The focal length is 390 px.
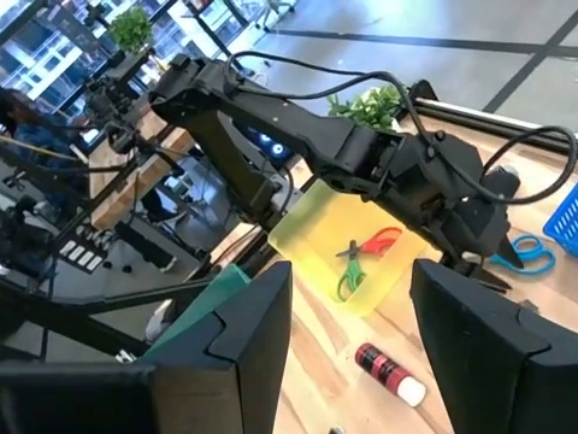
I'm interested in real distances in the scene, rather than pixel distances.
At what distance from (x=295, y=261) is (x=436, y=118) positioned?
392mm

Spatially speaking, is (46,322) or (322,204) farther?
(322,204)

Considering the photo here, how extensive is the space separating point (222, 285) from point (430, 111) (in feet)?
1.752

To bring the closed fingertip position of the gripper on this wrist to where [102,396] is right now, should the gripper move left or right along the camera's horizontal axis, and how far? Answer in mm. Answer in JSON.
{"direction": "left", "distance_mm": 37}

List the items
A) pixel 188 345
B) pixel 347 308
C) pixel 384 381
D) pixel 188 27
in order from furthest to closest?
pixel 188 27
pixel 347 308
pixel 384 381
pixel 188 345

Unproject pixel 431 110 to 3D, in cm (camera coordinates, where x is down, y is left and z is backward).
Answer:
(-21.3, -28.5, -75.8)

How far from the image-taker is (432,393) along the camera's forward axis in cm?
46.3

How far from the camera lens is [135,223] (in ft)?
5.810

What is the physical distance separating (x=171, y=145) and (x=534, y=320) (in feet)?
5.635

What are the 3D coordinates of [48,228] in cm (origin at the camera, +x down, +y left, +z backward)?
(5.3, 111.4, -191.9)

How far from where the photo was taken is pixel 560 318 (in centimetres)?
42.0

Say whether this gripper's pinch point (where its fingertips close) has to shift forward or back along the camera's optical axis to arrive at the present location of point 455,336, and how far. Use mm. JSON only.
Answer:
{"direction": "back", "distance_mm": 26}

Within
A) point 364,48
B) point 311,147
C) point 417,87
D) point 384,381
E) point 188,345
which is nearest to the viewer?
point 188,345

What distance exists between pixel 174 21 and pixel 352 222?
3.746 m

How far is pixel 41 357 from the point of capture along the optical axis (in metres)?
3.327

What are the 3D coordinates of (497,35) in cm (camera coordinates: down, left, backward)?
(-102.1, -117.5, -209.1)

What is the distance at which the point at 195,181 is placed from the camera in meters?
2.909

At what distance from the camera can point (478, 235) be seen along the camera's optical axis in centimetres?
38.2

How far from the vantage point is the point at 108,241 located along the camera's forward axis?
185.3 centimetres

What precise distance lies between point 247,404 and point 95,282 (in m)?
3.192

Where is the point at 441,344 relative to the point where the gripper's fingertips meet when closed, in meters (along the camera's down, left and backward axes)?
(0.013, -0.016, 0.017)

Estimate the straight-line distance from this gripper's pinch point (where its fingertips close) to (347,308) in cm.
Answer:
47.9

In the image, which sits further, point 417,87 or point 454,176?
point 417,87

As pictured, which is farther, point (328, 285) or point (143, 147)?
point (143, 147)

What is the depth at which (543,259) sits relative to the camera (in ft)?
1.537

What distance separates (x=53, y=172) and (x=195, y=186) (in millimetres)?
1168

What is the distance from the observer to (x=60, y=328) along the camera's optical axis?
0.684 meters
